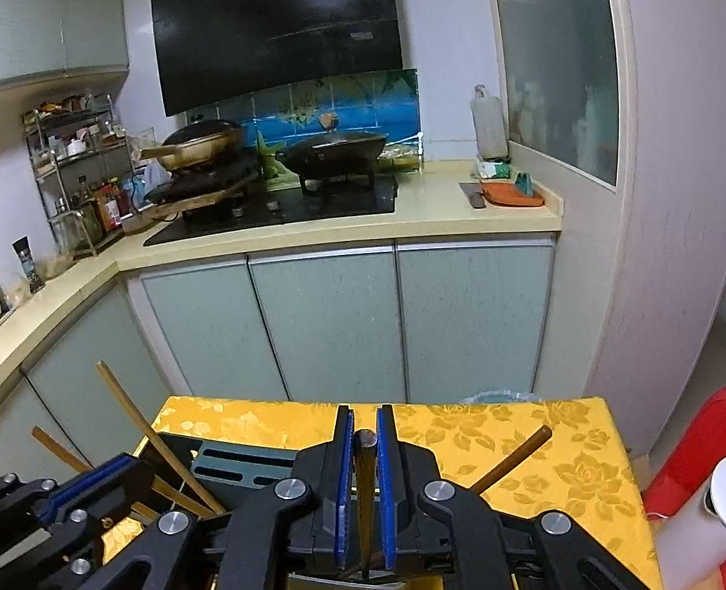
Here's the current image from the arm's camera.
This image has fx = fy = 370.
measured depth of the spot at pixel (154, 457) = 10 inches.
farther from camera (the spot at pixel (380, 94) vs the spot at pixel (450, 245)) = The spot at pixel (380, 94).
depth reading for the spot at pixel (564, 183) = 28 inches.
the spot at pixel (567, 453)/the spot at pixel (399, 383) farther from lens = The spot at pixel (399, 383).
straight-line distance the spot at pixel (154, 457) to the spot at pixel (450, 245) = 29 inches.
distance camera to the spot at pixel (124, 327) = 38 inches.
